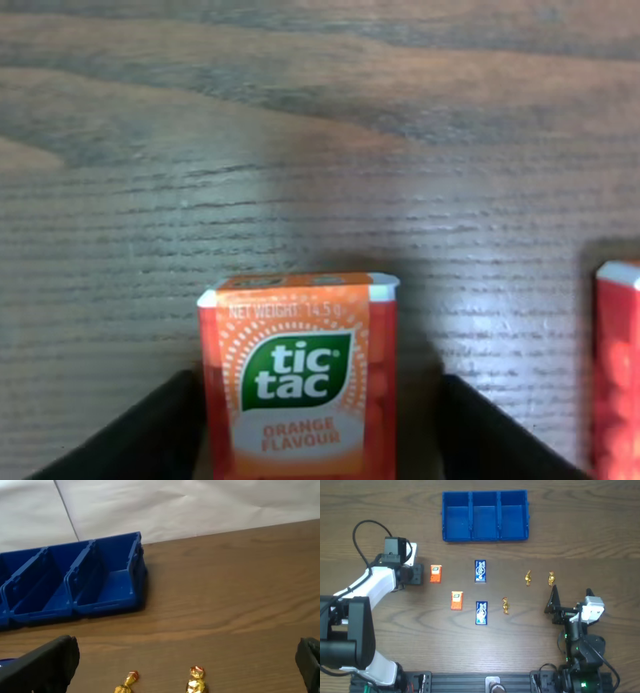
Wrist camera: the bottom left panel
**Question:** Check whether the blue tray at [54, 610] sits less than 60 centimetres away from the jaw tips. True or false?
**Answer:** True

